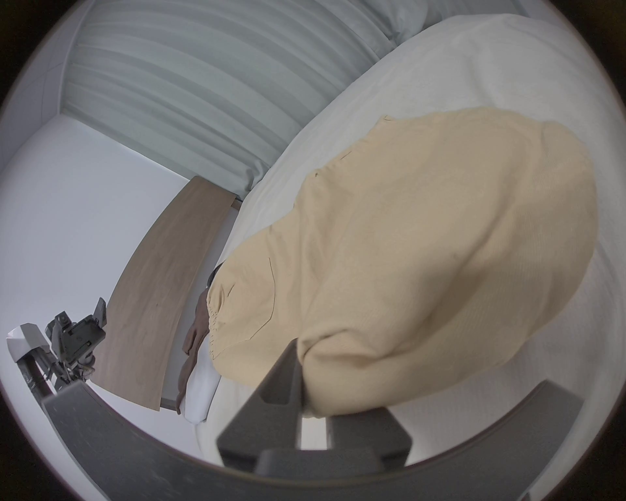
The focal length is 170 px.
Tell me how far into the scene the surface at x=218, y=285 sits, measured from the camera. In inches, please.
About 10.4 in.
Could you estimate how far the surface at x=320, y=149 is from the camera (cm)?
About 38.4 cm.
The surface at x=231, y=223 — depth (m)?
About 1.182 m.
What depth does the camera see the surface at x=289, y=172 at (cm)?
About 52.6 cm.
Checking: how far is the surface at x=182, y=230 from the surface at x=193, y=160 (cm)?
About 55.5 cm.
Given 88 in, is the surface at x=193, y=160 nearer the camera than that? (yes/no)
Yes.
